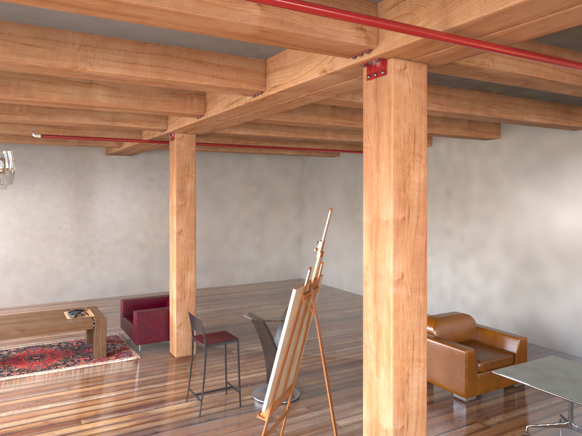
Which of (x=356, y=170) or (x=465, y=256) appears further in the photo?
(x=356, y=170)

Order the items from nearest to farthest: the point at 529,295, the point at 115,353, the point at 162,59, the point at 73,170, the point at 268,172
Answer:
1. the point at 162,59
2. the point at 115,353
3. the point at 529,295
4. the point at 73,170
5. the point at 268,172

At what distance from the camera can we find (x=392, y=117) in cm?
307

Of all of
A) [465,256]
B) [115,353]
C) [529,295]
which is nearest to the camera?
[115,353]

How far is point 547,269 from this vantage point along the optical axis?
734 cm

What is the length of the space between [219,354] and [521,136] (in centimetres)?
554

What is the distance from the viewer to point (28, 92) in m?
4.69

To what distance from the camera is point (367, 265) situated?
328 centimetres

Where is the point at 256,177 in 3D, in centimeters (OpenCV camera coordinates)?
(-87, -44, 1269)

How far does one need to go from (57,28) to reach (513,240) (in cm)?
694

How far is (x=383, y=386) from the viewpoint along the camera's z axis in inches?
124

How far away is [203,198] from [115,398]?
6.82m

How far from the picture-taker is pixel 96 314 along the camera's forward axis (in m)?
7.09

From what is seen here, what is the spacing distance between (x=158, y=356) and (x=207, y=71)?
4496 mm

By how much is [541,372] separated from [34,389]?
17.8 feet

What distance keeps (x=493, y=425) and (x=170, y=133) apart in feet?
16.9

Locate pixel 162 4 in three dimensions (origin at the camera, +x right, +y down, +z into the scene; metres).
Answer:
(-0.60, -0.89, 2.36)

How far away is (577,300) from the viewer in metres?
6.96

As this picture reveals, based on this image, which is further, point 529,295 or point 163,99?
point 529,295

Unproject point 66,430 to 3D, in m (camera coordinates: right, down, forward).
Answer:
(-2.13, 2.24, 4.78)

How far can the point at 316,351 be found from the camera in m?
7.16

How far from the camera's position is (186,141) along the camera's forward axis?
274 inches

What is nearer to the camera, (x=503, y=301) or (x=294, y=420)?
(x=294, y=420)
